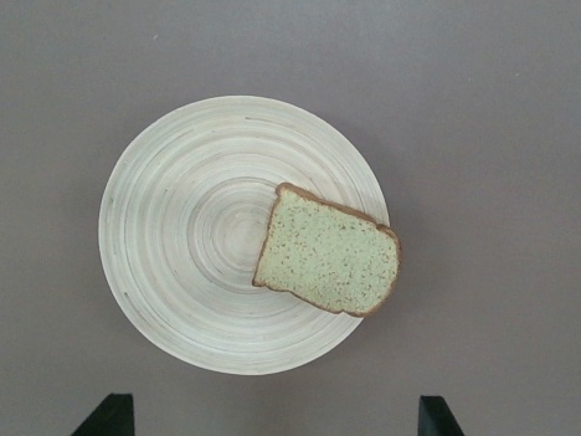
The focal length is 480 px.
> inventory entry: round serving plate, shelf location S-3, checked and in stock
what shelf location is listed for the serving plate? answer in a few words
shelf S-3
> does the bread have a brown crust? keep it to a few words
yes, it does
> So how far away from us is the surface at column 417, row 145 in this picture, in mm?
The range from the camera to the surface at column 417, row 145 is 504 millimetres.
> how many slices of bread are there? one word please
one
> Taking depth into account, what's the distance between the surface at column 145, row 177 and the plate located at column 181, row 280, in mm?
The Euclidean distance from the surface at column 145, row 177 to the plate located at column 181, row 280 measures 120 millimetres.
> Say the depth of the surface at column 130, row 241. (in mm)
The camera's distance to the surface at column 130, row 241 comes out to 507 millimetres.
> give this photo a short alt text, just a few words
bread slice on a round plate
